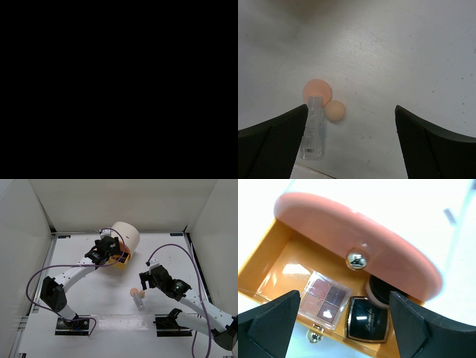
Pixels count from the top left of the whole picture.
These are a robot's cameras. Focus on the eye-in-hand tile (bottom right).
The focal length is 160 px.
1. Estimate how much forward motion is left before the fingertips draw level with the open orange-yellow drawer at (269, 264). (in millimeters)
78 mm
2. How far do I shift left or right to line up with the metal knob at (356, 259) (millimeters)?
right: 12 mm
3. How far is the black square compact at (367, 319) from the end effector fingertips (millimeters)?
114 mm
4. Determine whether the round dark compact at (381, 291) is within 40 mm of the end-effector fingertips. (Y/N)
N
